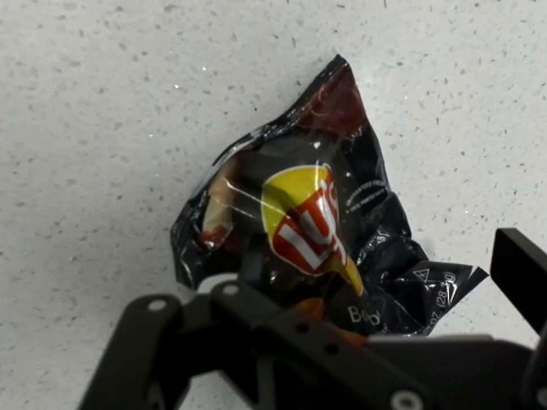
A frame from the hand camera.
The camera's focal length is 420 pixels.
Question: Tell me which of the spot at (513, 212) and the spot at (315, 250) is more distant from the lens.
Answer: The spot at (513, 212) is farther.

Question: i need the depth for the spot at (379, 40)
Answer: That's 19.6 centimetres.

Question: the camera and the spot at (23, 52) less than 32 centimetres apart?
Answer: Yep

